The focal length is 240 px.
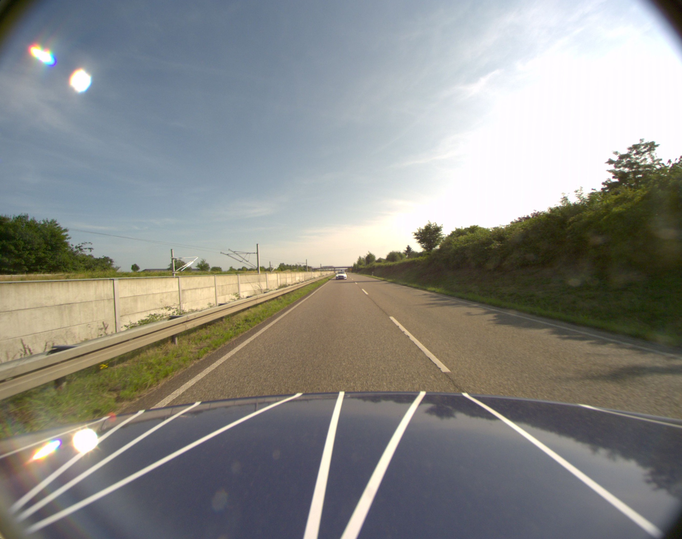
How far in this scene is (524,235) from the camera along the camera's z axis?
51.3 ft

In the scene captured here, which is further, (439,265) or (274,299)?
(439,265)

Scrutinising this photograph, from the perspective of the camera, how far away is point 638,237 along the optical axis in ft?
27.3

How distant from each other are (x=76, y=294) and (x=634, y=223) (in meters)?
22.7

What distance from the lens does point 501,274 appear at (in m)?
15.5

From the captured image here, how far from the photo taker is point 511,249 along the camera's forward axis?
1599 centimetres

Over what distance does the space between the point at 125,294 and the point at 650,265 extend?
78.1 ft

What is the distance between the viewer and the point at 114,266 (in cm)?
5564

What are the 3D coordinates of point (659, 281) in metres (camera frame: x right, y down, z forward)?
(10.03, 0.30, 7.57)

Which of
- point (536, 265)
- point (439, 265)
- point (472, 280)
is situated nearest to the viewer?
point (536, 265)

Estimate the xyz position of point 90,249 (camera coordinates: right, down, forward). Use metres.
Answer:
(-50.30, -4.51, 47.76)

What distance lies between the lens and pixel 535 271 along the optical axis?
13.3 metres

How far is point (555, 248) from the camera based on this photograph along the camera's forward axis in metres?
13.6

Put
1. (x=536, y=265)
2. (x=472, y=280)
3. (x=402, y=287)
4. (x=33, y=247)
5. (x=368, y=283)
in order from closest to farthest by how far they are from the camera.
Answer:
1. (x=536, y=265)
2. (x=472, y=280)
3. (x=402, y=287)
4. (x=368, y=283)
5. (x=33, y=247)

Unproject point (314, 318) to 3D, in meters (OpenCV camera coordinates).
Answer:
(-1.00, 1.66, 8.69)

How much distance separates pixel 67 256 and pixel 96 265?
688cm

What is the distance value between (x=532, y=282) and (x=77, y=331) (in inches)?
852

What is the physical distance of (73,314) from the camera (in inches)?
425

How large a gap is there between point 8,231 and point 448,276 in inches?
2494

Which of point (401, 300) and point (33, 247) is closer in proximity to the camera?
point (401, 300)

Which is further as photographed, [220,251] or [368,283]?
[220,251]

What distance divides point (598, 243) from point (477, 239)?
952 centimetres

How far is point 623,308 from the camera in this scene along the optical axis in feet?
23.2
